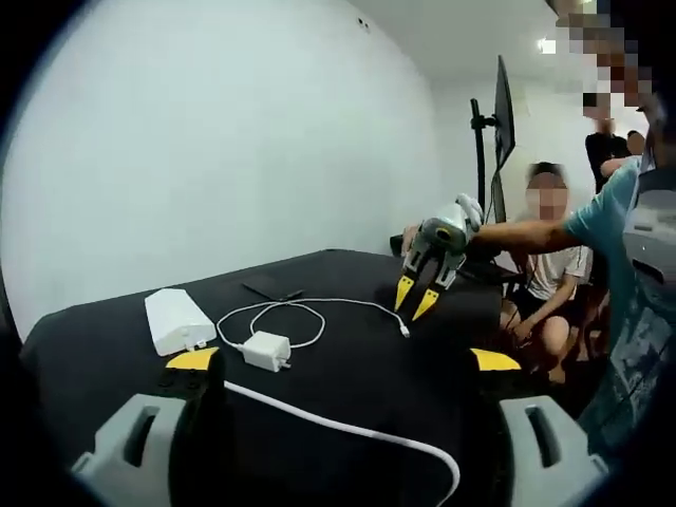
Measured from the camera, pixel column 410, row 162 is 152.5 cm away.
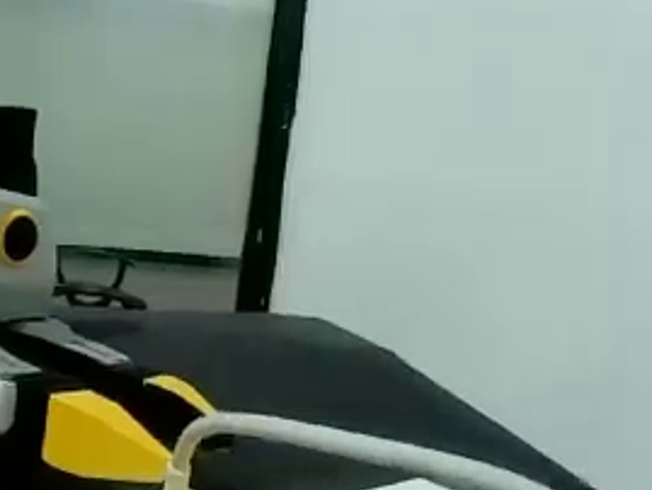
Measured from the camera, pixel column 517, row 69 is 43.8 cm away.
